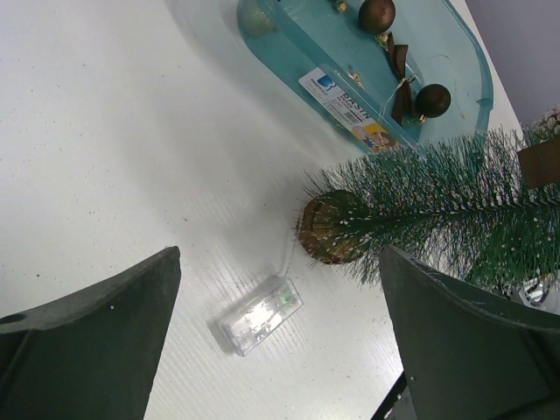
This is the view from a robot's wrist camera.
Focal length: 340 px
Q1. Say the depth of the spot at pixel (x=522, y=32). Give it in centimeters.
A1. Close to 68.6 cm.

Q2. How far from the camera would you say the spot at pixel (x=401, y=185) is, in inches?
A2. Estimated at 10.1 in.

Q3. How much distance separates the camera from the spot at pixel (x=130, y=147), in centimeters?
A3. It's roughly 28.2 cm from the lens.

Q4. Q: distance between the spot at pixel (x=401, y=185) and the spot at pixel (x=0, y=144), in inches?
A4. Best guess: 11.3 in.

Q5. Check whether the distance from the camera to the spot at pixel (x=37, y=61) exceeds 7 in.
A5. Yes

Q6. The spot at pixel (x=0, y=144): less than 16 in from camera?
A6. Yes

